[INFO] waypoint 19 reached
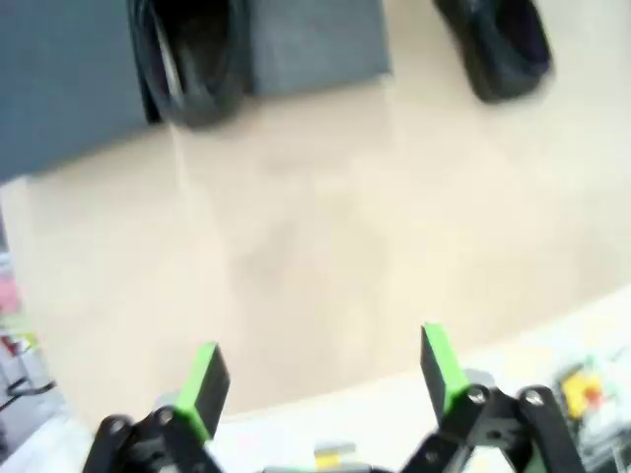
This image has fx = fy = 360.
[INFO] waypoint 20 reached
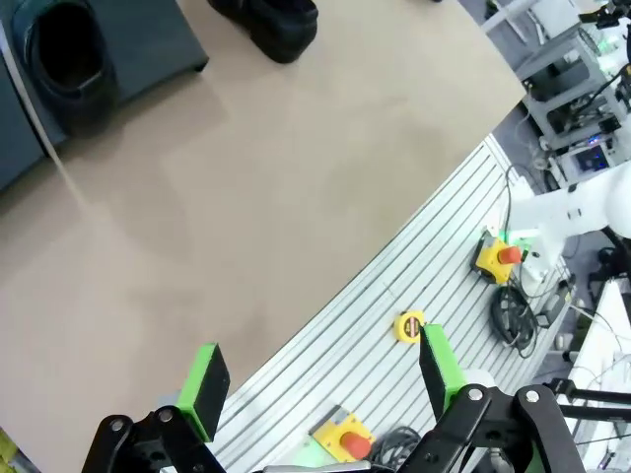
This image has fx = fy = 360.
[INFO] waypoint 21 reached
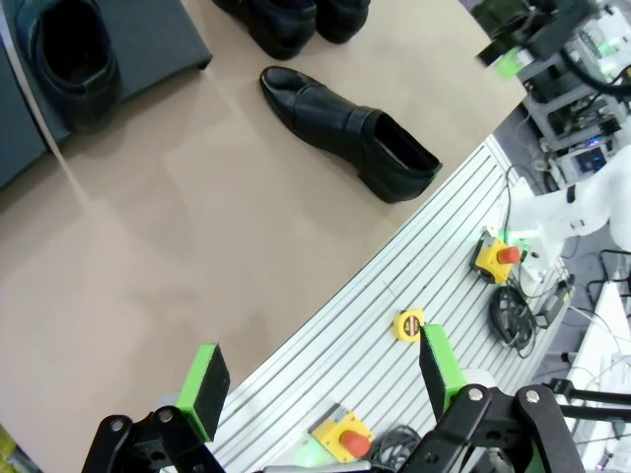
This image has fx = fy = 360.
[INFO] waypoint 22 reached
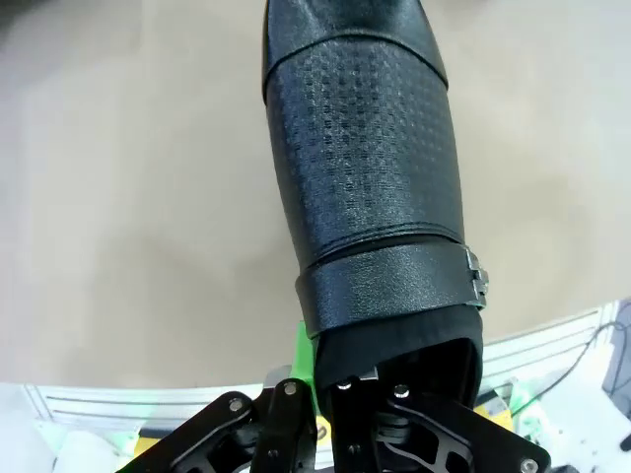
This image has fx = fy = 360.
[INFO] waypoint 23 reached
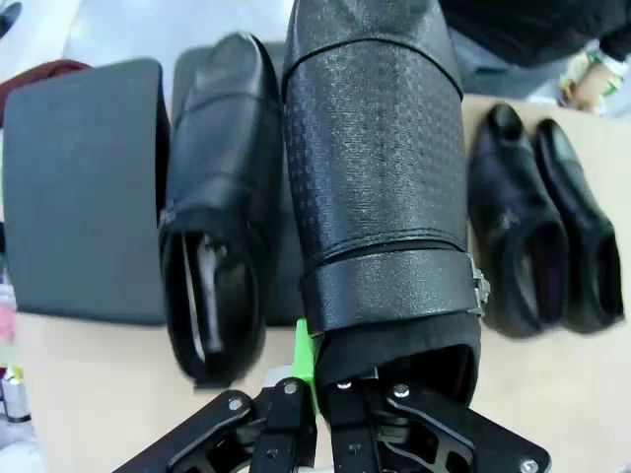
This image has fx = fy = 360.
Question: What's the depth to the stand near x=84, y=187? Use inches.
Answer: 11.3 inches.

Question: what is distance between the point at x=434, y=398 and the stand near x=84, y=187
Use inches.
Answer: 13.3 inches.

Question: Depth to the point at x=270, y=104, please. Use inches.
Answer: 10.0 inches.

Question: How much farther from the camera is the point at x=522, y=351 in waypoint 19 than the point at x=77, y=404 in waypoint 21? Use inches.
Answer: 8.9 inches.

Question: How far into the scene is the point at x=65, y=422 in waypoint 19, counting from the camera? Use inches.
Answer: 48.7 inches.

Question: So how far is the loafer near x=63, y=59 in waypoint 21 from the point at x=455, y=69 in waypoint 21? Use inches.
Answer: 27.1 inches.

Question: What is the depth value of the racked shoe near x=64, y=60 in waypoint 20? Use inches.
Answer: 10.9 inches.

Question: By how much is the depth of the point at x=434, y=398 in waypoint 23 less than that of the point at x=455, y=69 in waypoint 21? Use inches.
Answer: 21.7 inches.

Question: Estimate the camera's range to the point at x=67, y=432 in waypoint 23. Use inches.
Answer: 13.8 inches.

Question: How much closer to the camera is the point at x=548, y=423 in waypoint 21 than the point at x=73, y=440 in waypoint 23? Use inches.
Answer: 10.8 inches.

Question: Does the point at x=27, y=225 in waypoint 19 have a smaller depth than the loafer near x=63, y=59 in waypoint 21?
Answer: No.

